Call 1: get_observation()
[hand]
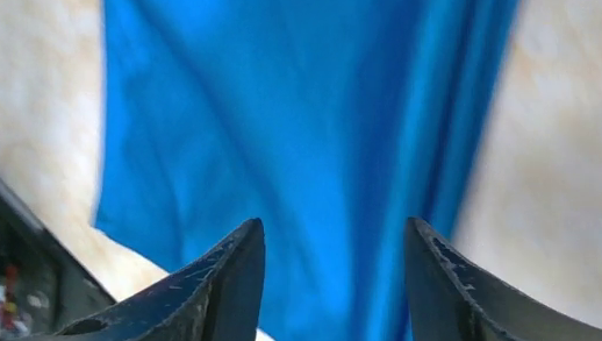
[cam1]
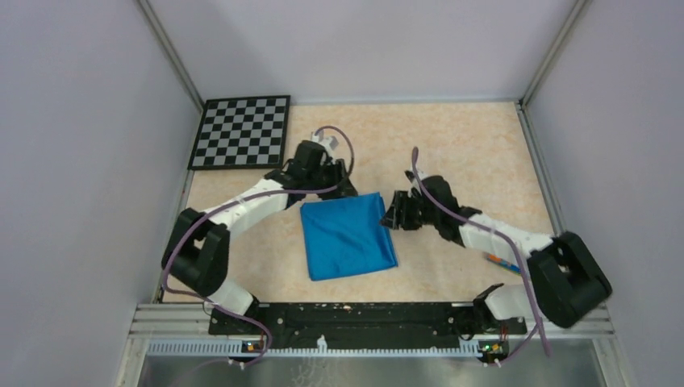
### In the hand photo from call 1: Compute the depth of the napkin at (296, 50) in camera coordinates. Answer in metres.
0.228 m.

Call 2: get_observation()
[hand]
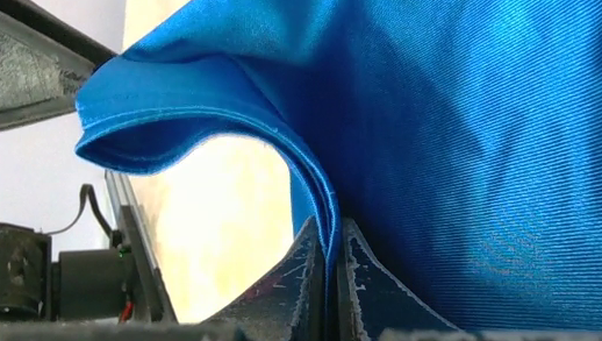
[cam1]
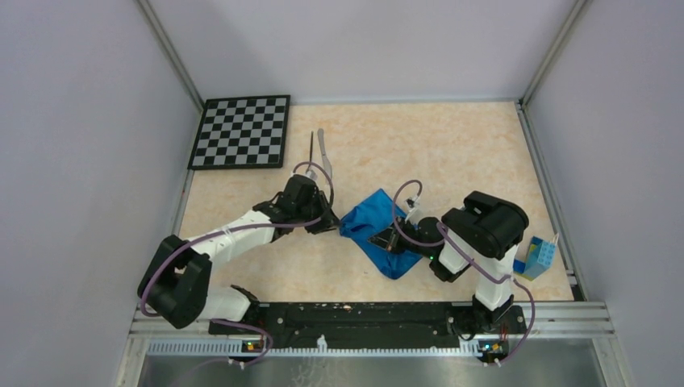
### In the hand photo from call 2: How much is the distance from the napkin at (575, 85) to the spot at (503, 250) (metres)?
0.039 m.

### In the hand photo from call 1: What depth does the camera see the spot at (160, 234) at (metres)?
0.324 m.

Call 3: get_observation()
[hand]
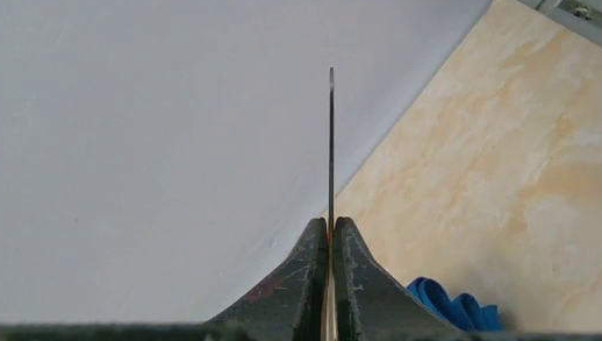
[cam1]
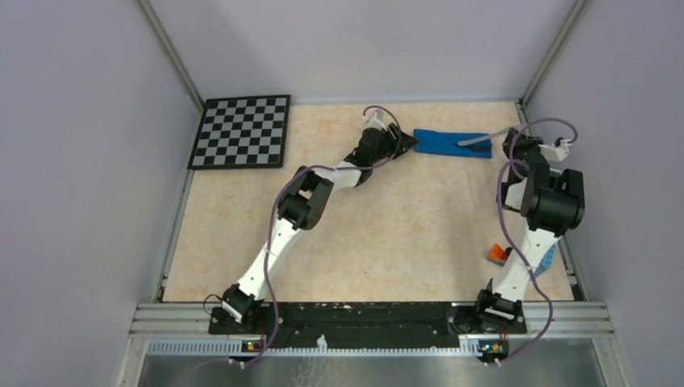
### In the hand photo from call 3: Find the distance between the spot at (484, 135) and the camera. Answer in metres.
0.291 m.

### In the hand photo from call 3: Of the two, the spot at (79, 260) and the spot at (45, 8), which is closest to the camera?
The spot at (45, 8).

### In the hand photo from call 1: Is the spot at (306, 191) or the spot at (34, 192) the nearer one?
The spot at (306, 191).

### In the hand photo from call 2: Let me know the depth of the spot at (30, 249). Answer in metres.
0.435 m.

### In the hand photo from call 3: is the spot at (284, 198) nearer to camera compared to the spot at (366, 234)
No.

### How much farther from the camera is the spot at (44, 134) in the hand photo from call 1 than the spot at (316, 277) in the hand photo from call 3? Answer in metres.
0.316 m.

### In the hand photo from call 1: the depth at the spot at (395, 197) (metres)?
0.204 m.

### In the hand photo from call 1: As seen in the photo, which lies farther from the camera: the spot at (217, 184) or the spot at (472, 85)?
The spot at (217, 184).

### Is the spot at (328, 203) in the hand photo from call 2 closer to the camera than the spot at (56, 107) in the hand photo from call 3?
Yes.

